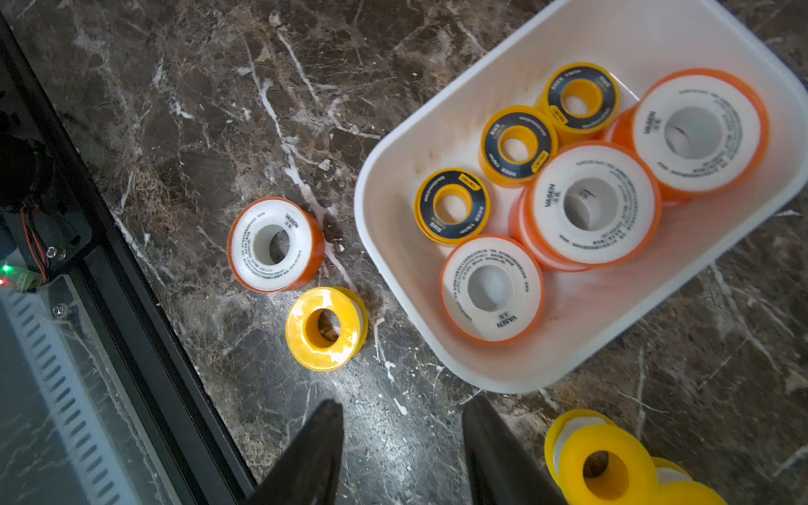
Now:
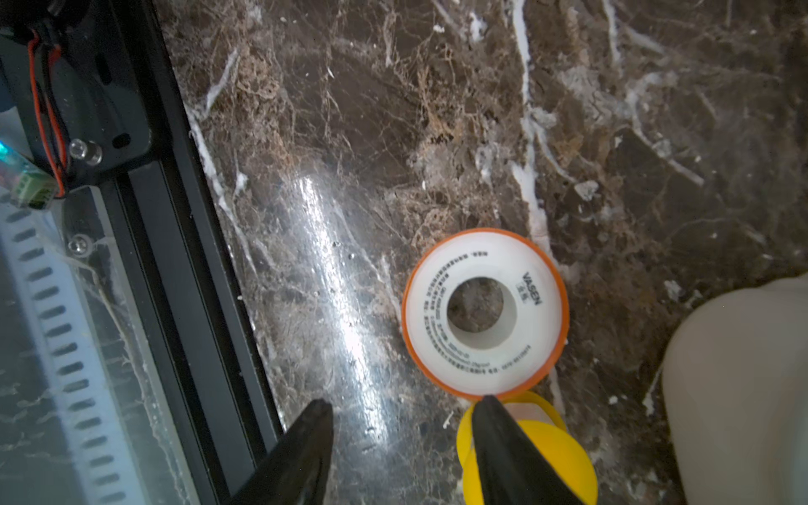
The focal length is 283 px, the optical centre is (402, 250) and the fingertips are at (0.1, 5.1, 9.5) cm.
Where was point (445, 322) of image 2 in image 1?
[255, 257]
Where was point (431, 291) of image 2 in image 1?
[243, 244]
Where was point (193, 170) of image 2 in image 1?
[120, 244]
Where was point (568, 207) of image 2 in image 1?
[319, 177]
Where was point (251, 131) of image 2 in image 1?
[147, 209]
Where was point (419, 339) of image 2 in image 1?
[244, 273]
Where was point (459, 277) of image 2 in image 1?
[255, 231]
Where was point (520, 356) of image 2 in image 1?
[297, 258]
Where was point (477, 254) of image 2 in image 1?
[260, 215]
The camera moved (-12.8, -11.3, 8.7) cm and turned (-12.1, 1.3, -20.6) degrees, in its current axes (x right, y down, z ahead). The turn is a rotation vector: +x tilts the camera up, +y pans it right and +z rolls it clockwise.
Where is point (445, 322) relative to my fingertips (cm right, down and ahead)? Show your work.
Same point in image 1: (255, 257)
Lens distortion: small
With the camera's turn undone = (255, 257) rotated by (12.1, -1.3, 20.6) degrees = (259, 141)
Shift in x = 259 - 445 = -186 px
Pixels from centre = 259 - 402 = -143 px
Depth = (focal length · move right - pixels from centre · move ahead) / shift = (283 · (-12.8) - (-143) · 8.7) / (-186) = (-3622.4 - (-1244.1)) / (-186) = -2378.3 / (-186) = 12.8 cm
Right of the camera ≈ 1.9 cm
Down from the camera ≈ 3.0 cm
From the fingertips = (right, down, depth) - fingertips = (1.9, 3.0, 12.8) - (0.1, 5.1, 9.5) = (1.8, -2.1, 3.3) cm
Between the fingers? no
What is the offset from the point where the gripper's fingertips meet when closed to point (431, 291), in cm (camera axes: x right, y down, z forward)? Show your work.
Same point in image 1: (243, 244)
Lens distortion: small
With the camera's turn undone = (243, 244) rotated by (12.1, -1.3, 20.6) degrees = (251, 123)
Shift in x = 251 - 431 = -180 px
Pixels from centre = 251 - 402 = -151 px
Depth = (focal length · move right - pixels from centre · move ahead) / shift = (283 · (-12.8) - (-151) · 8.7) / (-180) = (-3622.4 - (-1313.7)) / (-180) = -2308.7 / (-180) = 12.8 cm
Right of the camera ≈ 1.3 cm
Down from the camera ≈ 1.7 cm
From the fingertips = (right, down, depth) - fingertips = (1.3, 1.7, 12.8) - (0.1, 5.1, 9.5) = (1.2, -3.4, 3.3) cm
Between the fingers? no
